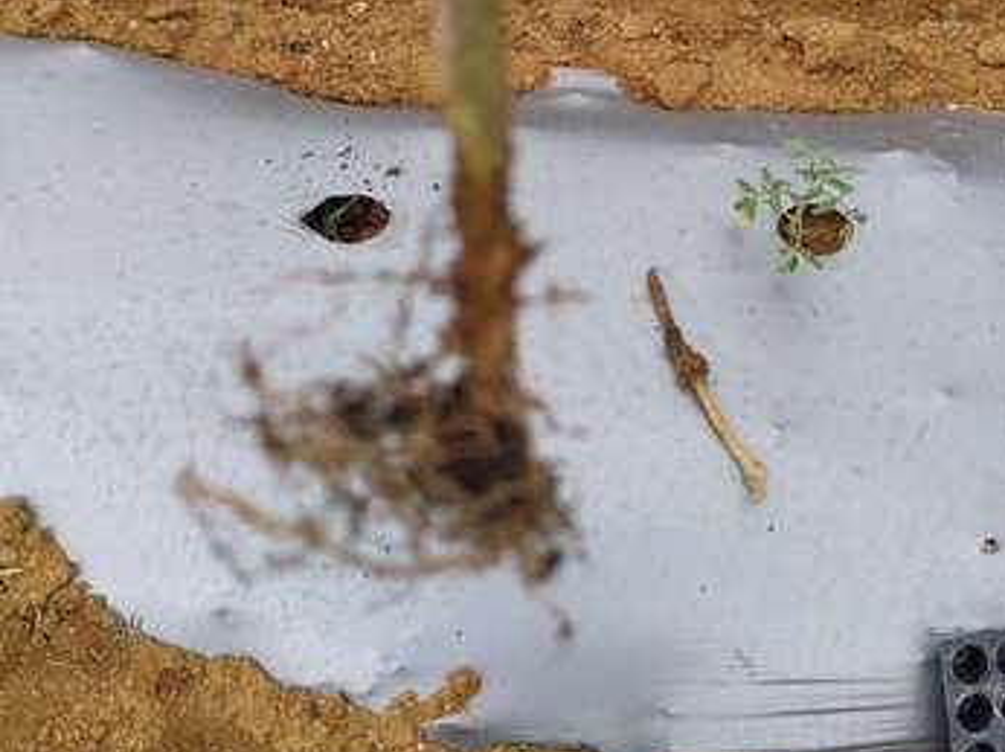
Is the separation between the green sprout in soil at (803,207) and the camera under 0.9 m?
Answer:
no
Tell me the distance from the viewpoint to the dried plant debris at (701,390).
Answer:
1.89 m
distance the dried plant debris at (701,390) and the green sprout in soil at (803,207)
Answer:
0.18 m
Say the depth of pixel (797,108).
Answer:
2.06 m
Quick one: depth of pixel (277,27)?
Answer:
2.08 m
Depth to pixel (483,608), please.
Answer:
1.83 m
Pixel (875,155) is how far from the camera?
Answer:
2.02 m
